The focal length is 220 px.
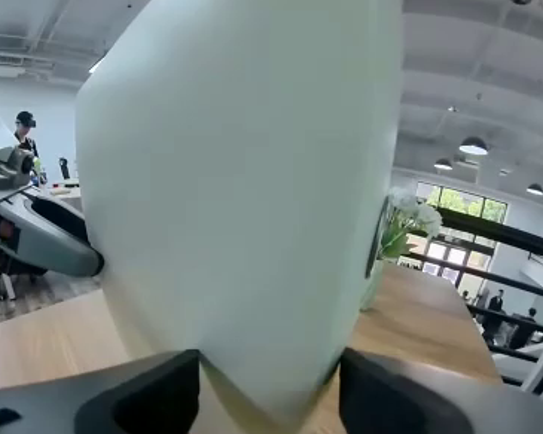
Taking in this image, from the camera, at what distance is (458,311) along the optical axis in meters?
0.50

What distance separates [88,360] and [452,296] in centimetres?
93.9

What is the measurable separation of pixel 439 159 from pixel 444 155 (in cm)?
33.6

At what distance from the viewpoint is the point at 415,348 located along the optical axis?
0.34 metres

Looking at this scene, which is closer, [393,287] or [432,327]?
[432,327]

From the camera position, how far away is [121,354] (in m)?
0.25

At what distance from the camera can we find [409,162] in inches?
259.44

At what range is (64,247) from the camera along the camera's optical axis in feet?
0.43

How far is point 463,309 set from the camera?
507mm

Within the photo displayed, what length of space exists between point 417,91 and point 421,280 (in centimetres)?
534.1

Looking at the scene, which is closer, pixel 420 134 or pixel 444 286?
pixel 444 286

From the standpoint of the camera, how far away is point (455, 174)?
230.94 inches

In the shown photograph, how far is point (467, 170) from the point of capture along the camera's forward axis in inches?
218.02

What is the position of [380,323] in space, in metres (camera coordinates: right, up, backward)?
(0.238, -0.226, -0.425)

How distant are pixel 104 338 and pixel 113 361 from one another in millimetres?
60

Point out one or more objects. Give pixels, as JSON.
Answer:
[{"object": "box", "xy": [238, 164]}]

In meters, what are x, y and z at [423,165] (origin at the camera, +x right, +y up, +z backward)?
(4.806, 1.731, -6.380)
